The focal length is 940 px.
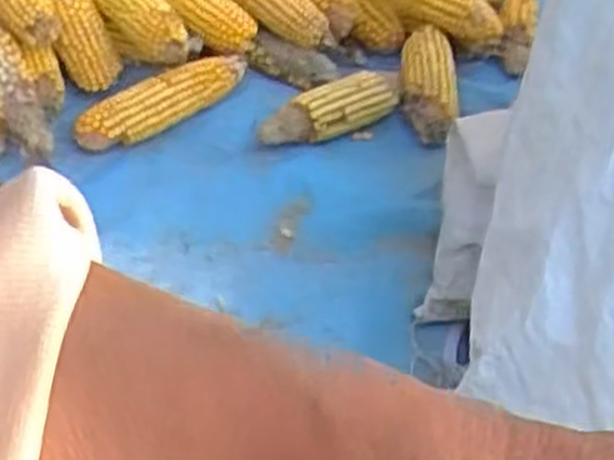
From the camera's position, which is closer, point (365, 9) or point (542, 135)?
point (542, 135)

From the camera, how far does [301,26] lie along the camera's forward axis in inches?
37.40

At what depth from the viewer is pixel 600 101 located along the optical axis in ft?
1.931

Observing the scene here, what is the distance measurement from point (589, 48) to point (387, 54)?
0.383 meters

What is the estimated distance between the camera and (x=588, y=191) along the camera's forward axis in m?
0.570

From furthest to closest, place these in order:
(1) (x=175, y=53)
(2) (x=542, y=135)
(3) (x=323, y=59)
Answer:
(3) (x=323, y=59) > (1) (x=175, y=53) > (2) (x=542, y=135)

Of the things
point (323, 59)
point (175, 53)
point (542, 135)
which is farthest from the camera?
point (323, 59)

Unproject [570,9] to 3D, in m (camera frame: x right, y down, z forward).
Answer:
(0.169, -0.141, 0.645)

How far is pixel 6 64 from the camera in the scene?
0.803m

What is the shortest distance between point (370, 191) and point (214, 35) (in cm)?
22.1

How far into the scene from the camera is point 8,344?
0.154 m

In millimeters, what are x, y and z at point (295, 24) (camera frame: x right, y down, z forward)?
(-13, -199, 946)

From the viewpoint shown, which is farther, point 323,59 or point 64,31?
point 323,59

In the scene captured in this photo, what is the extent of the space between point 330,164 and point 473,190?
180 millimetres

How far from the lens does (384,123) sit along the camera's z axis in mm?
908

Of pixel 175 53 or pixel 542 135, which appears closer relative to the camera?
pixel 542 135

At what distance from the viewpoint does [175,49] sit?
84.1 cm

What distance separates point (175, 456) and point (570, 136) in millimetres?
497

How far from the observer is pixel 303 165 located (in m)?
0.853

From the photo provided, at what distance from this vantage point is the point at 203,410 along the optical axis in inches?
5.62

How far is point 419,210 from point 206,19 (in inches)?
10.78

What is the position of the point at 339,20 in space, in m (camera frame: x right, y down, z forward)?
(0.030, -0.205, 0.961)

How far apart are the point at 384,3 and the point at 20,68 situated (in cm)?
36.6
